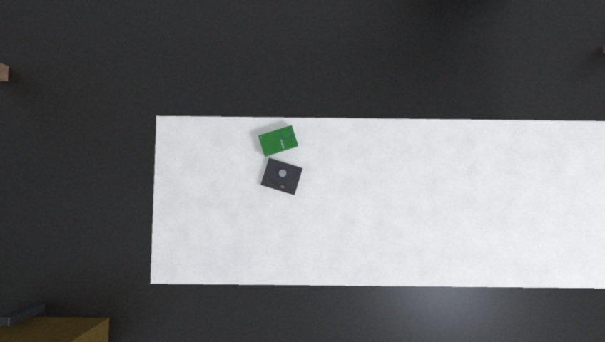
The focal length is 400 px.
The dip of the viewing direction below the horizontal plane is 86 deg.
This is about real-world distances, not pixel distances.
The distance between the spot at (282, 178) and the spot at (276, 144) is 0.101 m.
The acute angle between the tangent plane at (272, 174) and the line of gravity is 90 deg.
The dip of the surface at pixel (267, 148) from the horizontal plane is 0 deg.
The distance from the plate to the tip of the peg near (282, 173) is 0.014 m.
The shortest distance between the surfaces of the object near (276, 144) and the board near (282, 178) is 0.007 m.
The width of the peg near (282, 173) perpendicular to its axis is 0.022 m.
